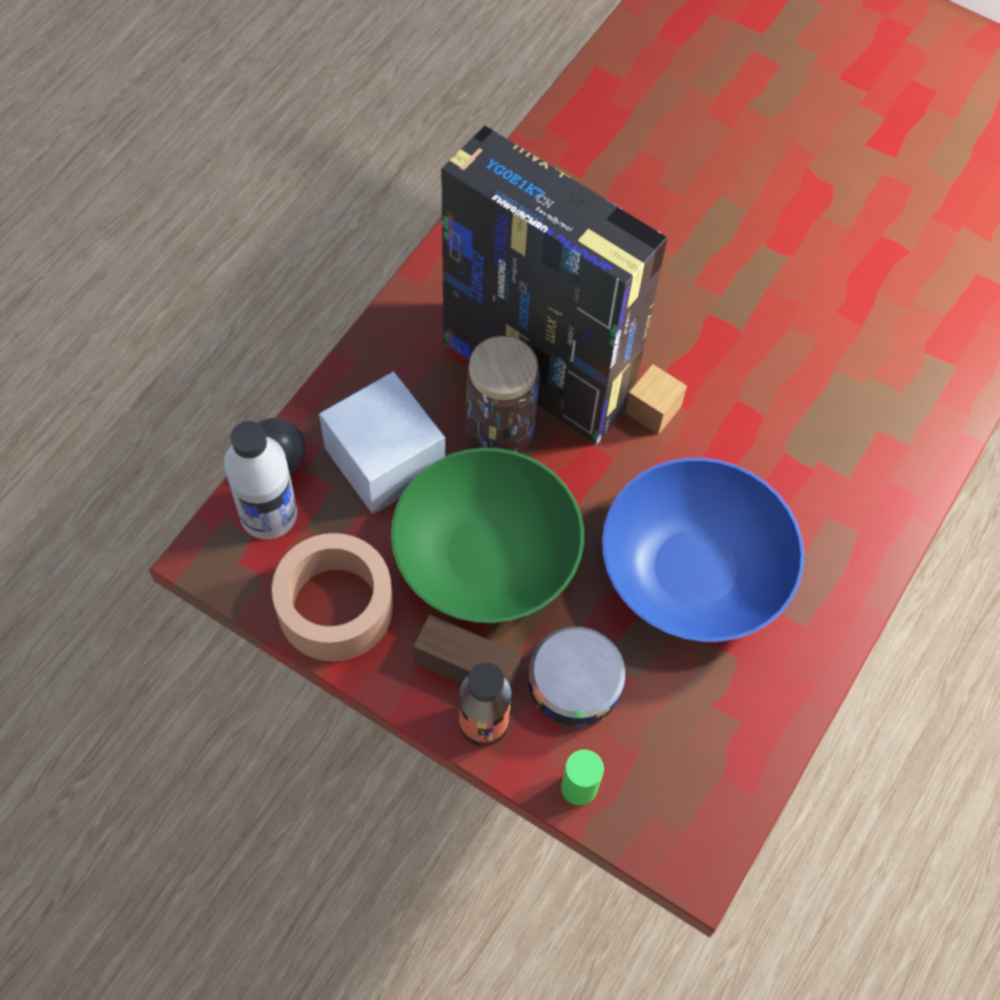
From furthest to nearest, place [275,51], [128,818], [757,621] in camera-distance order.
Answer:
[275,51] → [128,818] → [757,621]

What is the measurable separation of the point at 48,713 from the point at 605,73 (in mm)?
1276

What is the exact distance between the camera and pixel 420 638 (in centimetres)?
126.6

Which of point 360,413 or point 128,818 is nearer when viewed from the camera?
point 360,413

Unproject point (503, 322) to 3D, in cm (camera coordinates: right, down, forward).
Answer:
(0.3, -16.6, 134.2)

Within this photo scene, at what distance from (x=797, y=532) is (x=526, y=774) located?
332mm

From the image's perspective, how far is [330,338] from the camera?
2.503m

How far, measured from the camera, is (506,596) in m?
1.325

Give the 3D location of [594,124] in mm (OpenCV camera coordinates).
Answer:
(105, -416, 1588)

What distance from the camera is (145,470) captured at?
93.59 inches

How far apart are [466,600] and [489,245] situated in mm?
323

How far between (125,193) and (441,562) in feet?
5.144

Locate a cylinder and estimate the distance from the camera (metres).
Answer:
[582,777], 1.194 metres

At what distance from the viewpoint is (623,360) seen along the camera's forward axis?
1302 millimetres

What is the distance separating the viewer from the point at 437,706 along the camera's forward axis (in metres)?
1.282

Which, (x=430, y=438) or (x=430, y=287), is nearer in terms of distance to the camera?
(x=430, y=438)

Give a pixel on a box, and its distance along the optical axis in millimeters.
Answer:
(547, 277), 1233 millimeters

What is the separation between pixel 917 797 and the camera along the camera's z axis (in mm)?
2166

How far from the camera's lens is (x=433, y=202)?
8.669 feet
